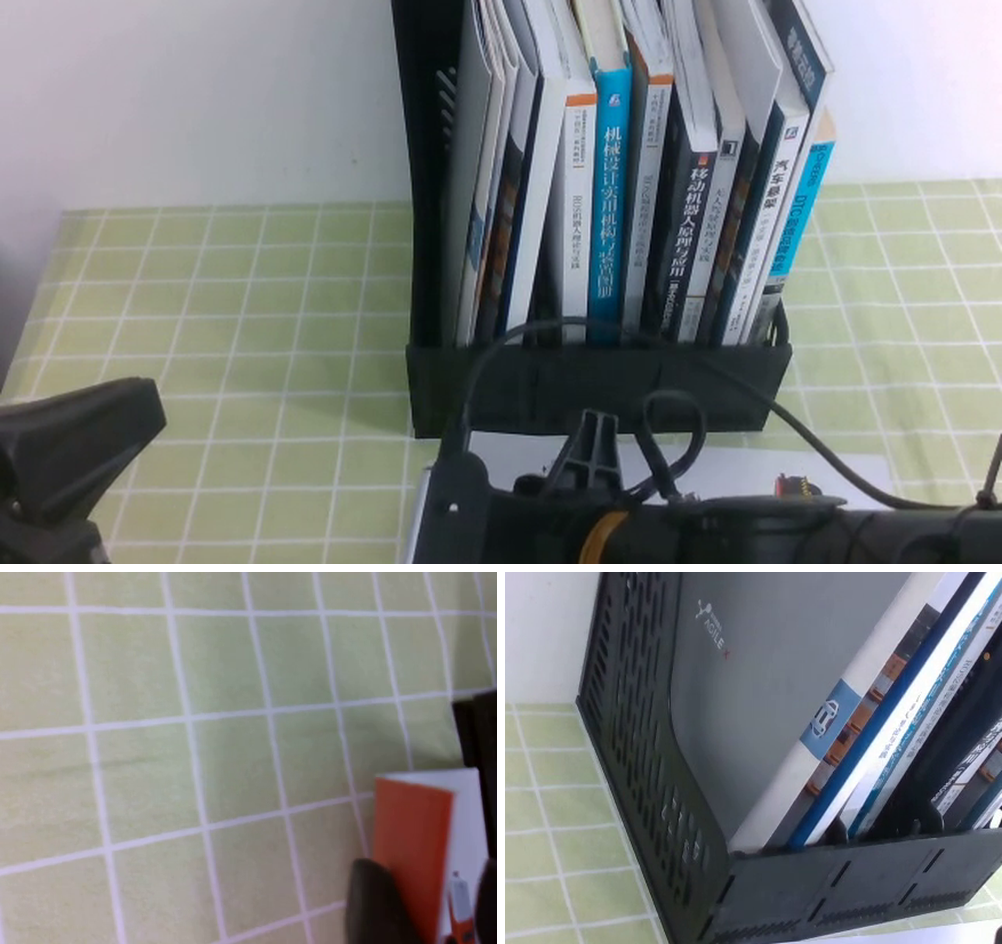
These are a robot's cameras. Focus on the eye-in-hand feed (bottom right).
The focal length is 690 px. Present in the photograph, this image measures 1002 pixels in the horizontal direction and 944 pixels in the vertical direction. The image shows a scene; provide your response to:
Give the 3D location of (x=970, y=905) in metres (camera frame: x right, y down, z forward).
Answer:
(0.182, 0.124, 0.573)

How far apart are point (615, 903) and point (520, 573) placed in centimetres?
24.9

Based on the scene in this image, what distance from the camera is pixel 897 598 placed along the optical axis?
32.1 centimetres

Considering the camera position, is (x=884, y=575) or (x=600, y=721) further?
(x=600, y=721)

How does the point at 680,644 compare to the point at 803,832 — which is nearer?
the point at 803,832

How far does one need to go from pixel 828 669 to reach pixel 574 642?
293mm

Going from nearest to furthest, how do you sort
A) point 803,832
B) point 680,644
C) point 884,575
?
point 884,575 → point 803,832 → point 680,644

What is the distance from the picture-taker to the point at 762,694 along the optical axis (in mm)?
404

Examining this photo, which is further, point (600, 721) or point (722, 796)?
point (600, 721)

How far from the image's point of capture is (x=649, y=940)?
452mm

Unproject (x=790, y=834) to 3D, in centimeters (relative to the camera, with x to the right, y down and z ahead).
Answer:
(2.3, 4.6, 41.5)

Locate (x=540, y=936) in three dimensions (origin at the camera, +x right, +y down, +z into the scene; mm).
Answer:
(-131, 110, 431)

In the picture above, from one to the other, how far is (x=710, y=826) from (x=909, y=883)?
163 mm

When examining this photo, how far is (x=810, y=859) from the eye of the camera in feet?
1.31

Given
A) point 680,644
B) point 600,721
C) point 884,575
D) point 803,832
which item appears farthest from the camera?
point 600,721

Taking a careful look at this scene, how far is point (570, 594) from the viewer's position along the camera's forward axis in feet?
1.80

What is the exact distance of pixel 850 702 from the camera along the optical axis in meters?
0.35

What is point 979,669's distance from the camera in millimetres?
423

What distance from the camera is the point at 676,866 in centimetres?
44.3

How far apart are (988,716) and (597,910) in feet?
0.92

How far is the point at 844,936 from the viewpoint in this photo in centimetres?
49.9

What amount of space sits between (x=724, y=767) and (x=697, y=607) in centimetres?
11.0

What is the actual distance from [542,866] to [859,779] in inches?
8.90
